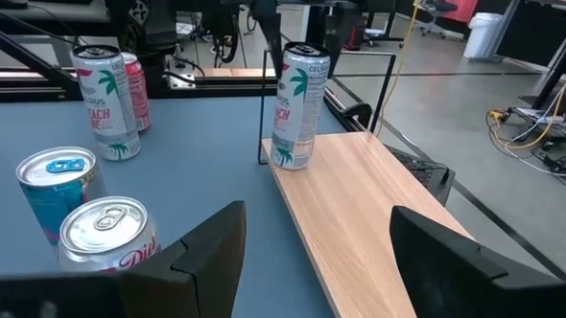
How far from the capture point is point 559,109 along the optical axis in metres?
2.524

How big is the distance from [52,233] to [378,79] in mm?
3588

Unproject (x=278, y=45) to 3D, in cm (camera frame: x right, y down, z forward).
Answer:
(-0.4, -12.5, 34.6)

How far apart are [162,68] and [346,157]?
432 mm

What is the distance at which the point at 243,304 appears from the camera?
307 millimetres

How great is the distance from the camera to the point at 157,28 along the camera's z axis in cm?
58.1

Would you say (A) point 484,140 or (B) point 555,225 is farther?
(A) point 484,140

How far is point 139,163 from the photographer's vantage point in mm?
474

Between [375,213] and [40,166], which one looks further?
[375,213]

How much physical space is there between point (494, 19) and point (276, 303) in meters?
5.219

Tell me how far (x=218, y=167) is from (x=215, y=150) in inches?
1.73

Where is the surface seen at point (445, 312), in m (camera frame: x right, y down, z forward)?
(0.040, 0.037, 0.073)

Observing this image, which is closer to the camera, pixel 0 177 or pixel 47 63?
pixel 0 177

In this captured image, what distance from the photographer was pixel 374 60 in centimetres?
400.8

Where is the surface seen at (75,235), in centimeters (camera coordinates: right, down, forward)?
(-14.3, 5.3, 21.7)

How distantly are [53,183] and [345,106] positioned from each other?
55.2cm

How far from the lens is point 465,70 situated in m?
4.106

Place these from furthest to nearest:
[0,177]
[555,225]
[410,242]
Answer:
[555,225], [0,177], [410,242]

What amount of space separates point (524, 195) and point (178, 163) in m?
2.311

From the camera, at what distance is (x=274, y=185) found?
46.4 cm

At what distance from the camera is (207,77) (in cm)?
73.7

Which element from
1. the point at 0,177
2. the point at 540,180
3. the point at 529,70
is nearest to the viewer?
the point at 0,177

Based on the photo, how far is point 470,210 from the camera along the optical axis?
1792 millimetres
